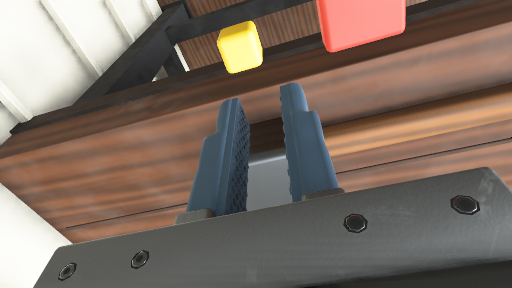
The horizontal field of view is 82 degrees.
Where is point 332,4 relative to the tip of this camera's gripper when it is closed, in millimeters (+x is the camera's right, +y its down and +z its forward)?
(51, -81, 57)

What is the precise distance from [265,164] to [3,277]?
0.346 m

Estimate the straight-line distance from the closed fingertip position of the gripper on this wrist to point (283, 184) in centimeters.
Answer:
13.5

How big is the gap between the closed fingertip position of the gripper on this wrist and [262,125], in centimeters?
13.7

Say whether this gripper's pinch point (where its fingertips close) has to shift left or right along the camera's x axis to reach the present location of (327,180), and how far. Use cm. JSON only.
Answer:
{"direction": "right", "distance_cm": 1.7}

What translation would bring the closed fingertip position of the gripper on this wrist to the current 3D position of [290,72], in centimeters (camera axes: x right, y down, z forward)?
(3.0, -5.1, 13.5)

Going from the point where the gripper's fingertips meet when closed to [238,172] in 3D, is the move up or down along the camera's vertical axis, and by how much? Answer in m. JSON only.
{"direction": "down", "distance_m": 0.030}

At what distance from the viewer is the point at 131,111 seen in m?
0.331

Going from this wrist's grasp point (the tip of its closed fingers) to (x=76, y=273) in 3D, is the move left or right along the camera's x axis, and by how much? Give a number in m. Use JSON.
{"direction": "left", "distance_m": 0.049}

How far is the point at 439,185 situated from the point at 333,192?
0.089ft

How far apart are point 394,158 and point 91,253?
0.324m

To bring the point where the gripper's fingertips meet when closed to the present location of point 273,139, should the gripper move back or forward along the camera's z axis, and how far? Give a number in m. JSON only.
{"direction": "forward", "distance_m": 0.114}

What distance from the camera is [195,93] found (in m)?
0.317

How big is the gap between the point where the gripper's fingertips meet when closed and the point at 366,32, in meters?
0.124

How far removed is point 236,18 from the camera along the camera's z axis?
0.736m

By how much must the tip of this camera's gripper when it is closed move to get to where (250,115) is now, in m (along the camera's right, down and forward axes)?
(-0.010, -0.010, 0.145)

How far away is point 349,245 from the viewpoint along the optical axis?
57 mm

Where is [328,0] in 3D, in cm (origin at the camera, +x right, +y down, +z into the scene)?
(5.1, -10.2, 20.9)

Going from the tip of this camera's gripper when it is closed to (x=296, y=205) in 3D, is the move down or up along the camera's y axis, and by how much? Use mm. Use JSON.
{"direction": "down", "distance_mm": 33}

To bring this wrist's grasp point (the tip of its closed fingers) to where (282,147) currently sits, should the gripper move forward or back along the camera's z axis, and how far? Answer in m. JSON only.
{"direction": "forward", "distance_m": 0.102}
